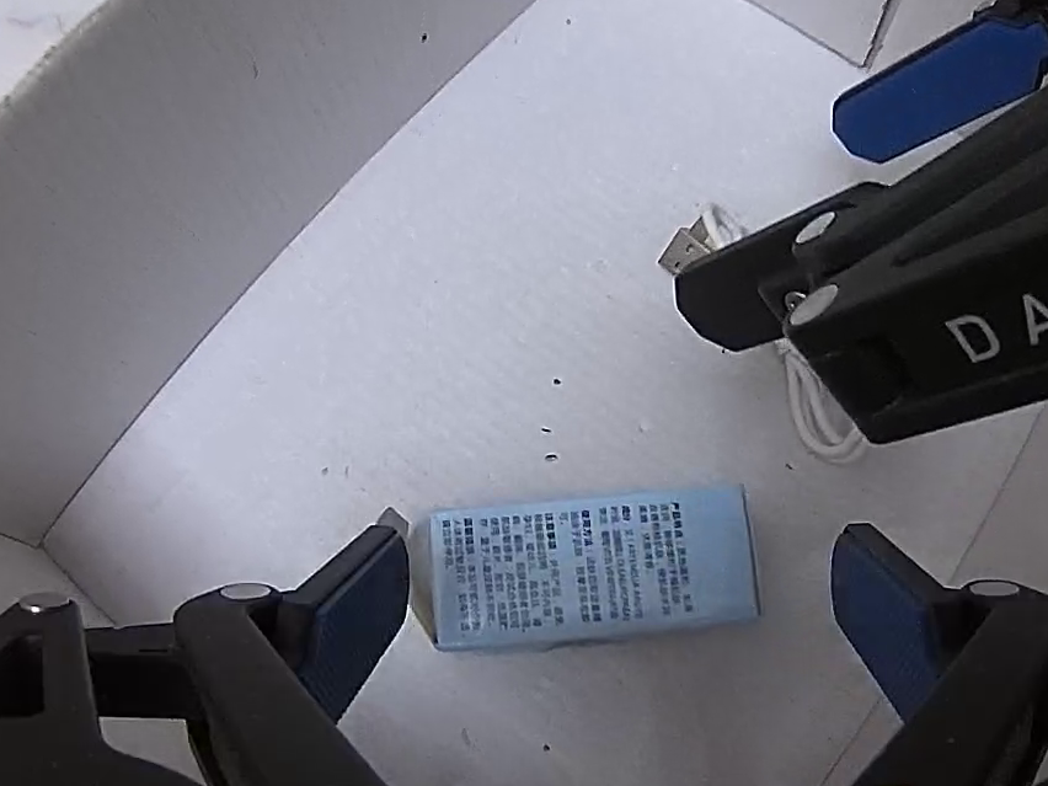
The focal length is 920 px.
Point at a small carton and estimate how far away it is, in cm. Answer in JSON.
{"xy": [592, 568], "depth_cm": 19.3}
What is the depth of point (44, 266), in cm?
17.0
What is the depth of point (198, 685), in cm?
7.7
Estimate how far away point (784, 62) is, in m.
0.291
